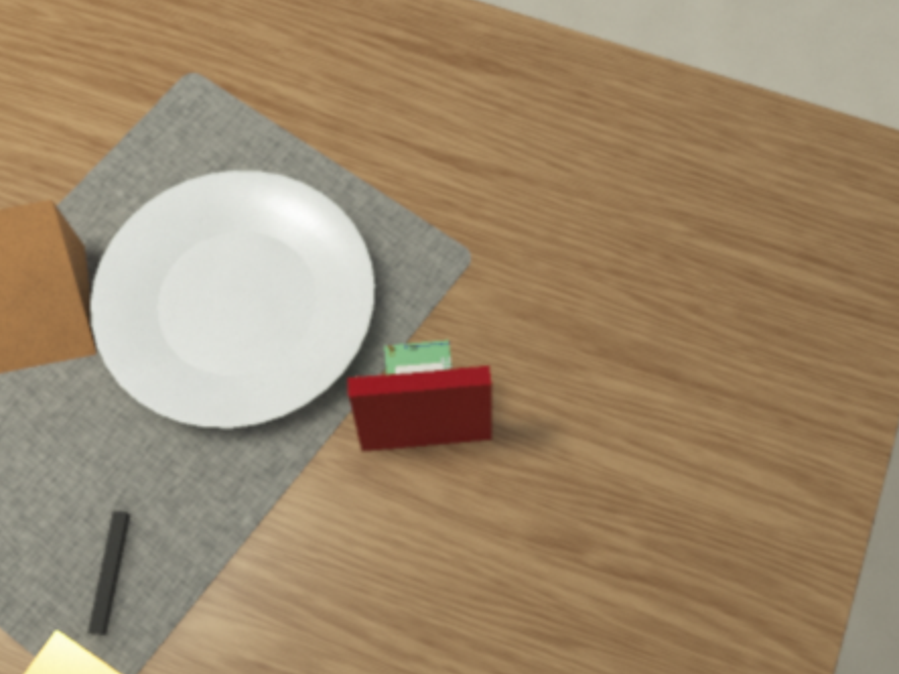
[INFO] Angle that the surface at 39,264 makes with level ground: 37 deg
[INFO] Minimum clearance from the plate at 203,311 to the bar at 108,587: 0.073 metres
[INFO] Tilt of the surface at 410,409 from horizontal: 80 deg
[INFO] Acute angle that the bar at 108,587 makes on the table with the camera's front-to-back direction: 8 deg
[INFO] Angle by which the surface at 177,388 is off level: 18 deg
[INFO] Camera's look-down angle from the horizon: 67 deg
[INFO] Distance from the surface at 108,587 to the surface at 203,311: 0.217 metres
